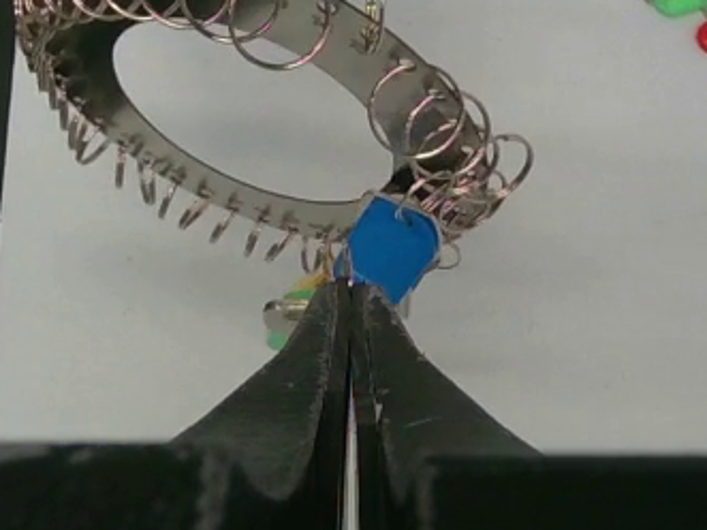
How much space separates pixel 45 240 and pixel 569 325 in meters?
0.260

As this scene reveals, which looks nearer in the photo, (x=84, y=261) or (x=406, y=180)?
(x=406, y=180)

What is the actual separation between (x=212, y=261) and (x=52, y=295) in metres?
0.073

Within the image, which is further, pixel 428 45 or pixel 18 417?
pixel 428 45

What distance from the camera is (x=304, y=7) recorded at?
194mm

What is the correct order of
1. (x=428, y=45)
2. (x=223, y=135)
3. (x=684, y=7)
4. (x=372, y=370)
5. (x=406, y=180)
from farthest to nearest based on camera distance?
(x=684, y=7) → (x=428, y=45) → (x=223, y=135) → (x=406, y=180) → (x=372, y=370)

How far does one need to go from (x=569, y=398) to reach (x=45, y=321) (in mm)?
249

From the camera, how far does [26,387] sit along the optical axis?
1.172 ft

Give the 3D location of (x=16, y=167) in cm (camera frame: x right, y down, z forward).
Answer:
(-15.9, -4.6, 39.1)

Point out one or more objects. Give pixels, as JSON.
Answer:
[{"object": "blue-tagged key", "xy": [391, 251]}, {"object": "keyring", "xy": [152, 142]}]

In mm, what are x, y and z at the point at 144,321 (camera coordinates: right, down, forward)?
(-94, 25, 379)

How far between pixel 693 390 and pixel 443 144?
284mm

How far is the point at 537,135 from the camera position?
47.4cm

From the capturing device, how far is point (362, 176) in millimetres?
435

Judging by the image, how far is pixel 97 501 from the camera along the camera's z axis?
0.034 metres

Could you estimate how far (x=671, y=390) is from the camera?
43.2 centimetres

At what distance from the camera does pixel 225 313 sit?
1.279 feet

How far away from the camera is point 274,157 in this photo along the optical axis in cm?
42.6
